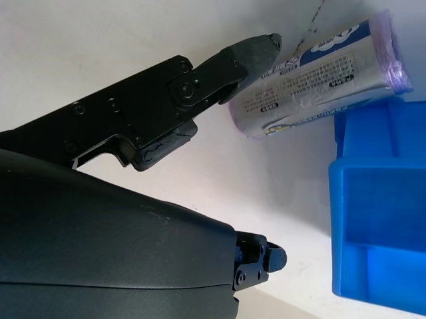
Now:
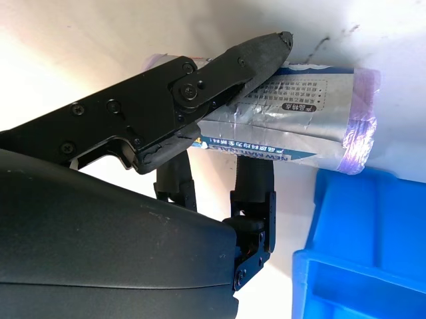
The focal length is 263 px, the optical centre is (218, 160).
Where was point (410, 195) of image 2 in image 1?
[407, 111]
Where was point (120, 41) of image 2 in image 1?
[151, 29]
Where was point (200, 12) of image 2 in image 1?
out of view
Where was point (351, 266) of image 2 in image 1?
[368, 161]
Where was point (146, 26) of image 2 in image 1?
[174, 12]
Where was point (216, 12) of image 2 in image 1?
out of view
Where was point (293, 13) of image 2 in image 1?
out of view
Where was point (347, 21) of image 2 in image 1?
out of view
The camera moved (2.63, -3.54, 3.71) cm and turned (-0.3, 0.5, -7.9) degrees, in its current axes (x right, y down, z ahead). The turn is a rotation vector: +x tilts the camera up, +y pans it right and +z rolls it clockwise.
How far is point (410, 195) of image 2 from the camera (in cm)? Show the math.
In image 1: (407, 111)
Lens distortion: small
Corrected for the turn = (407, 111) rotated by (0.3, -0.5, 7.9) degrees = (409, 136)
Shift in y = 136 − 195 = -59 px
Pixels from centre = 136 − 160 = -24 px
Depth = (focal length × move down − pixels from centre × move ahead) ÷ shift = (263 × (-3.54) − (-24) × 3.71) ÷ (-59) = (-931.02 − (-89.04)) ÷ (-59) = -841.98 ÷ (-59) = 14.3 cm
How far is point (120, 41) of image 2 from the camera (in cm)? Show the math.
In image 1: (151, 29)
Lens distortion: small
Corrected for the turn = (151, 29) rotated by (0.3, -0.5, 7.9) degrees = (167, 19)
Shift in x = 167 − 120 = 47 px
Pixels from centre = 167 − 218 = -51 px
Depth = (focal length × move right − pixels from centre × move ahead) ÷ shift = (263 × 2.63 − (-51) × 3.71) ÷ 47 = (691.69 − (-189.21)) ÷ 47 = 880.9 ÷ 47 = 18.7 cm
